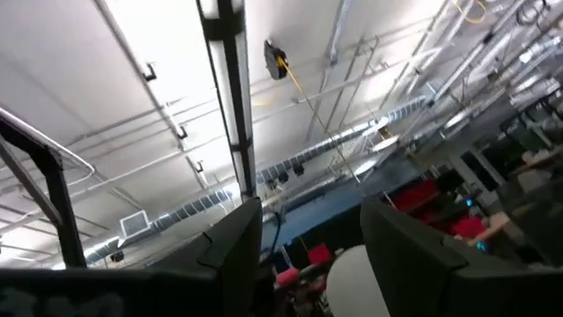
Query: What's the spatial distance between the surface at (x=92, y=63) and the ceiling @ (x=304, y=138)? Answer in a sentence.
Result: distance from the surface at (x=92, y=63) to the ceiling @ (x=304, y=138) is roughly 10.2ft
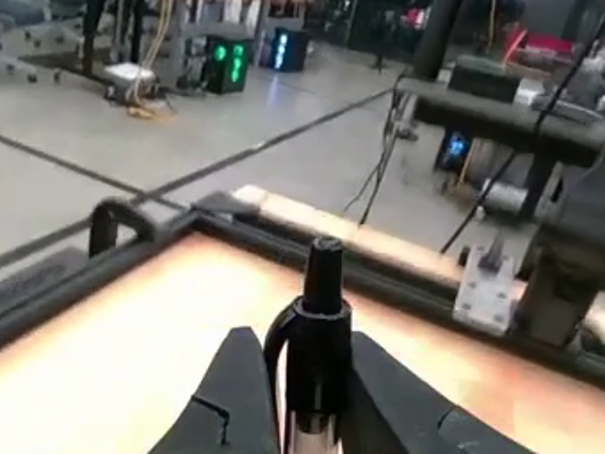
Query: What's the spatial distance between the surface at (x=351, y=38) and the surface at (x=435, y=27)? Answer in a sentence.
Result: distance from the surface at (x=351, y=38) to the surface at (x=435, y=27) is roughly 15.0ft
